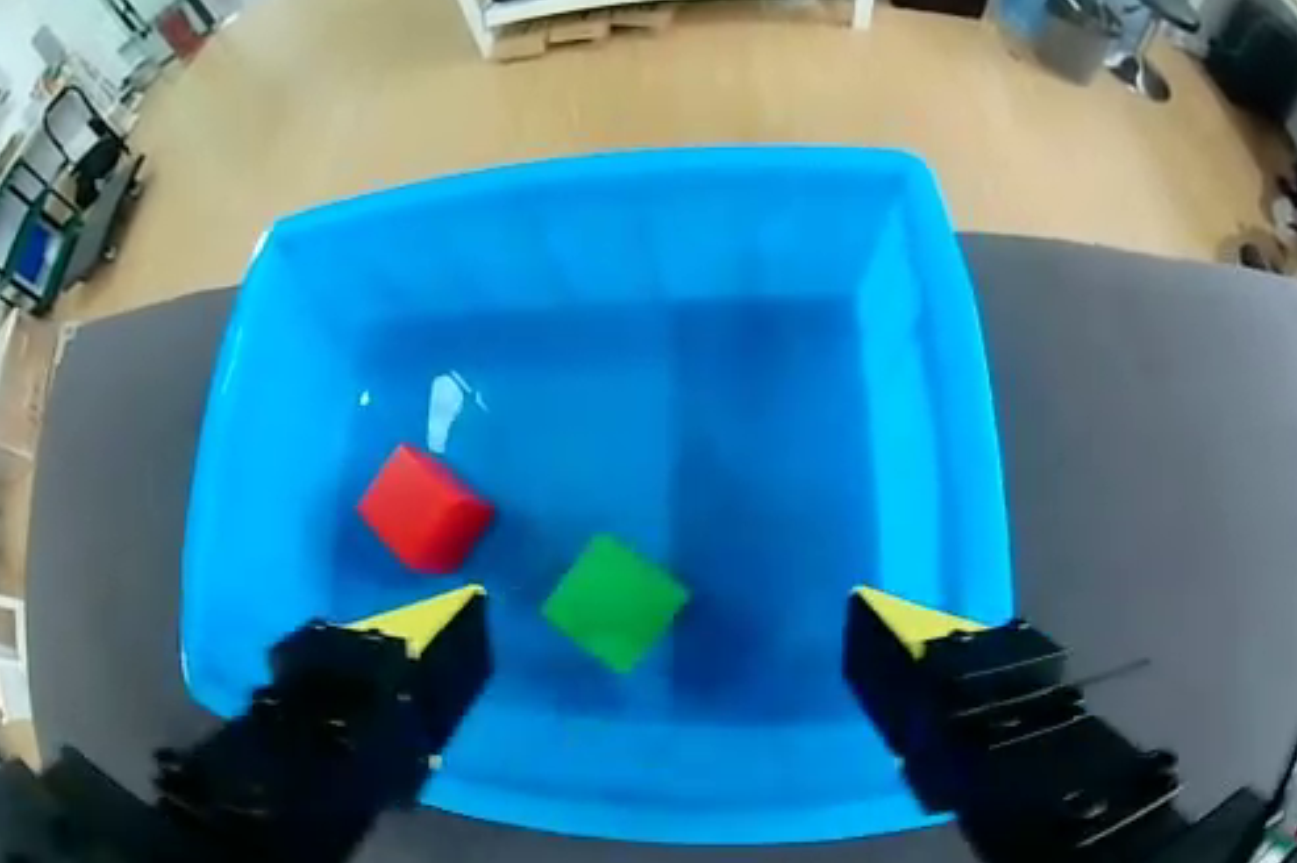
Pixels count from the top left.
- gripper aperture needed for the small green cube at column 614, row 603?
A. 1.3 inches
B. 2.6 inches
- A
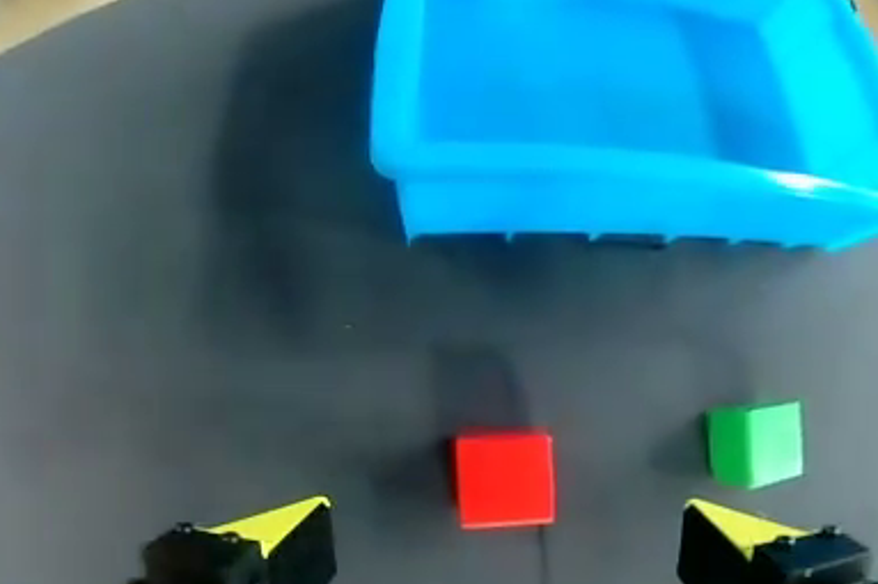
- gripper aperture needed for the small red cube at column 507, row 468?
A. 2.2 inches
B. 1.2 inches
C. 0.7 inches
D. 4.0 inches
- B
